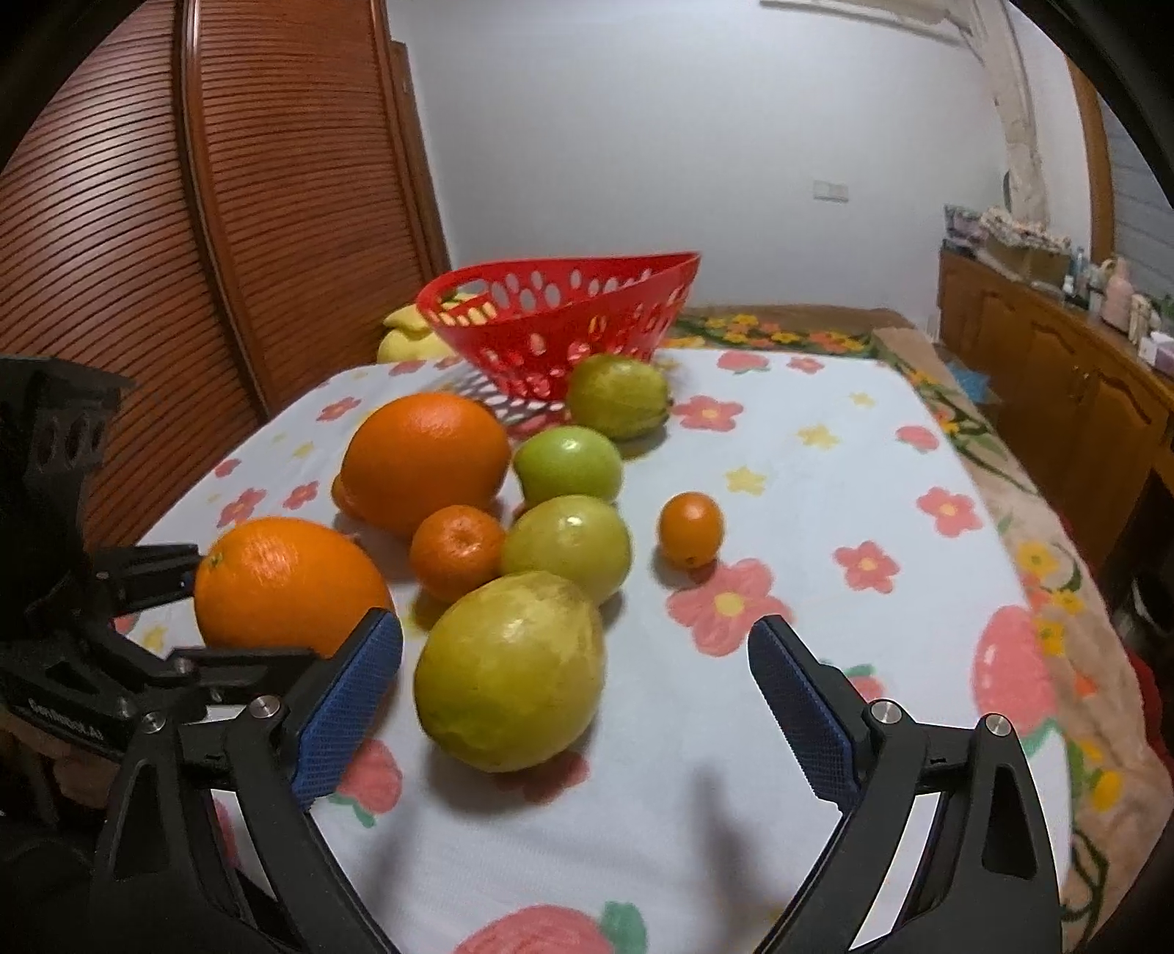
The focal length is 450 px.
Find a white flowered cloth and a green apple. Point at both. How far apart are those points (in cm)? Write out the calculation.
White flowered cloth: pixel (674, 833), depth ≈ 11.3 cm
Green apple: pixel (560, 461), depth ≈ 21.9 cm
Difference in the image plane ≈ 13.1 cm
Depth difference = 21.9 - 11.3 = 10.6 cm
Total distance = √(difference in the image plane² + depth difference²) = √(13.1² + 10.6²) = 16.9 cm
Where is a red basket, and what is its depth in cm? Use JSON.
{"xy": [532, 319], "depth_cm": 26.4}
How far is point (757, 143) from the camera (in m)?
1.437
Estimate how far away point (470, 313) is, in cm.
41.5
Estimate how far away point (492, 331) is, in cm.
27.6
